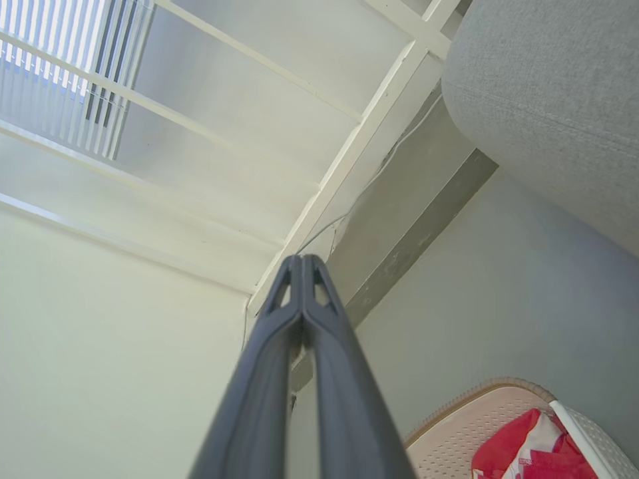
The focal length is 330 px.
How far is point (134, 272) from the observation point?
0.857m

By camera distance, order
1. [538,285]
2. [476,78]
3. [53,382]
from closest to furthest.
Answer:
1. [476,78]
2. [538,285]
3. [53,382]

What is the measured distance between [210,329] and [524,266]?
77.9cm

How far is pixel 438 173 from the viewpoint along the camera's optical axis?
709 millimetres

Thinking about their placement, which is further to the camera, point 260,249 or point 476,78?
point 260,249

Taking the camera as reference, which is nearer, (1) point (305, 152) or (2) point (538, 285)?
(2) point (538, 285)

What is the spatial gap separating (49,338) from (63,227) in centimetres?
28.3

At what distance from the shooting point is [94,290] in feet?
2.642

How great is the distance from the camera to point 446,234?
2.377ft

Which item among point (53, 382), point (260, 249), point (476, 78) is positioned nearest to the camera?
point (476, 78)

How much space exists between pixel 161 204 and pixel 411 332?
0.751 metres

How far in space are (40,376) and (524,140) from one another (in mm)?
1035

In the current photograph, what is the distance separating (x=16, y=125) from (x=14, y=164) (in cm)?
10.5

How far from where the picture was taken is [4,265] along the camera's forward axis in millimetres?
722

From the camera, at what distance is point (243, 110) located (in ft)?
2.936

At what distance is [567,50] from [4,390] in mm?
1116

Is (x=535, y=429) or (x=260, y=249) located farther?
(x=260, y=249)

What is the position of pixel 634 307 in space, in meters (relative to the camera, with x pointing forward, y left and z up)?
(0.405, -0.374, -0.081)

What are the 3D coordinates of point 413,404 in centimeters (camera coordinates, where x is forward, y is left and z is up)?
(63.2, -17.7, -31.4)

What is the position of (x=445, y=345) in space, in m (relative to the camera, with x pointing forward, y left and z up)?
(0.621, -0.232, -0.197)

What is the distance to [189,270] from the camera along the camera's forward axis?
899 millimetres

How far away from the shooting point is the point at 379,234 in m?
0.820

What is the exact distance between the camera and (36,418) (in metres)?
0.698
